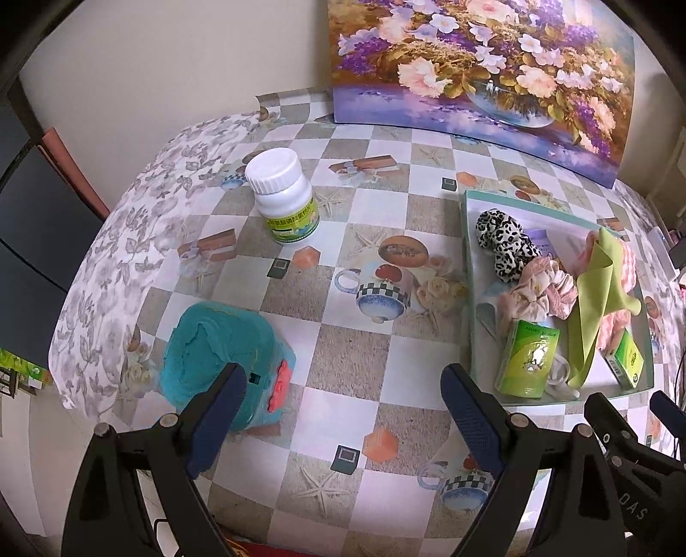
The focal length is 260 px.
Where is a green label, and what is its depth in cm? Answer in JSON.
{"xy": [299, 225], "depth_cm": 25.5}
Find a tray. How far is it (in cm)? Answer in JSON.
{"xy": [479, 275], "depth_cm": 24.6}
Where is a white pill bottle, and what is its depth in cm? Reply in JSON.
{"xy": [284, 200], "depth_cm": 22.5}
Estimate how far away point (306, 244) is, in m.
0.291
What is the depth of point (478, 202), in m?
0.273
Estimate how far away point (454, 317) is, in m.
0.235
